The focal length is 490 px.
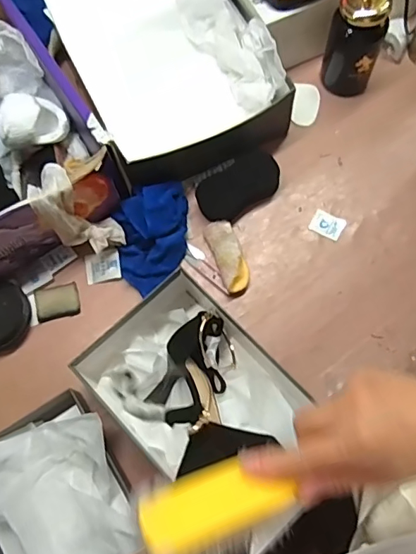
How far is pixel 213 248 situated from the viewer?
2.296 feet

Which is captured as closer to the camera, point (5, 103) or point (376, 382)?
point (376, 382)

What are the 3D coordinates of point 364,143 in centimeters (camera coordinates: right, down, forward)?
(24.2, -20.5, 76.0)

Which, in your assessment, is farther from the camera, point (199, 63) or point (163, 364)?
point (199, 63)

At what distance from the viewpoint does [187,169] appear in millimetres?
754

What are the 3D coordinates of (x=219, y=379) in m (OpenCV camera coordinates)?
(0.015, 0.130, 0.620)

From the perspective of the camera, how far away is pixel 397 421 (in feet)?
0.987

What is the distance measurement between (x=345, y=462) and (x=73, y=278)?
50.5 cm

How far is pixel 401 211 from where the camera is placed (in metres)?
0.720

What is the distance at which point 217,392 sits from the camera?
0.617 metres

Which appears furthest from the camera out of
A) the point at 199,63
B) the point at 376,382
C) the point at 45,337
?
the point at 199,63

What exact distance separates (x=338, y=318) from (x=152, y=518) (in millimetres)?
441

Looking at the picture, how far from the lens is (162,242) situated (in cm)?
68.6

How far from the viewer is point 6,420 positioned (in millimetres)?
652

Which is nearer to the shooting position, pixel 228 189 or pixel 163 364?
pixel 163 364

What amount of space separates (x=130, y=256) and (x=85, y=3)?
1.245 feet

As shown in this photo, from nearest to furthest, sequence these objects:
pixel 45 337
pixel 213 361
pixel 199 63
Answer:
pixel 213 361
pixel 45 337
pixel 199 63

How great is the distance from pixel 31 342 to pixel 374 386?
493 mm

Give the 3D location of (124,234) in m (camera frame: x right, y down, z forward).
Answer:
(-0.116, -0.059, 0.697)

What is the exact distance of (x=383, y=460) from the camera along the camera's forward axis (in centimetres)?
29.2

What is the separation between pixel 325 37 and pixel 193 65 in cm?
20.6

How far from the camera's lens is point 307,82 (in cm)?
80.2

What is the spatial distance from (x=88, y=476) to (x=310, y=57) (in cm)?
68.5
